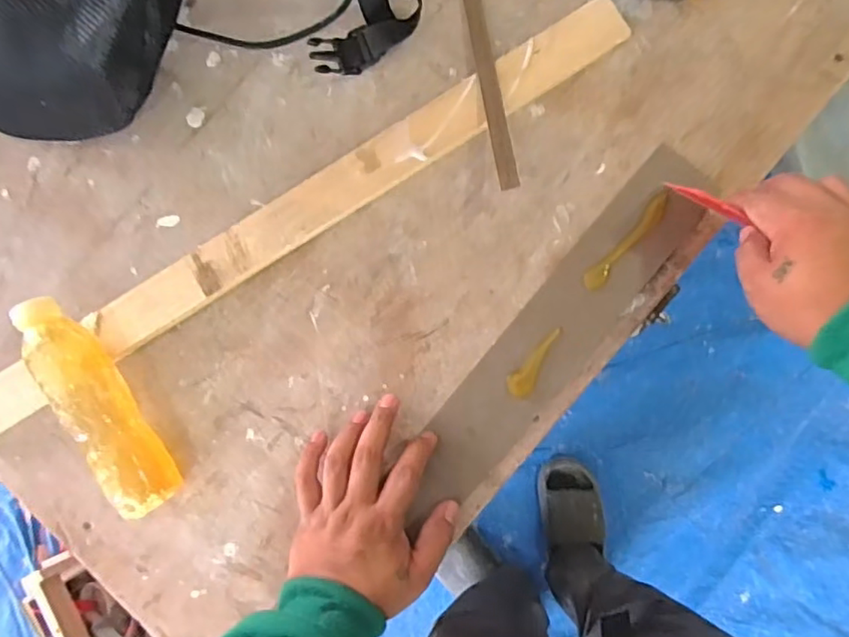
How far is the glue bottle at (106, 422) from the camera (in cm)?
46.7
